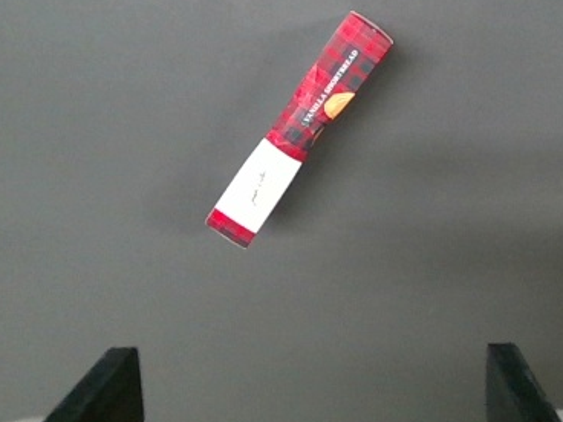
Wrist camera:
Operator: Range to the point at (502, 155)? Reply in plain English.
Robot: The distance between the lens and the point at (502, 155) is 54.2 cm.
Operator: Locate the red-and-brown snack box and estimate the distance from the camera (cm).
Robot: (299, 129), 47.4 cm
